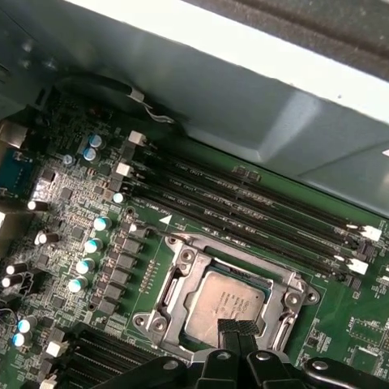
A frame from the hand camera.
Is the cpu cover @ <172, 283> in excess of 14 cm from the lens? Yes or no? yes
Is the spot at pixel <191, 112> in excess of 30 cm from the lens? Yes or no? no
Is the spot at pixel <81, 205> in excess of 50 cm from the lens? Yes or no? no
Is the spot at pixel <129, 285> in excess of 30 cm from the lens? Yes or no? no
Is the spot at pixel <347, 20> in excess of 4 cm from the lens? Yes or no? yes
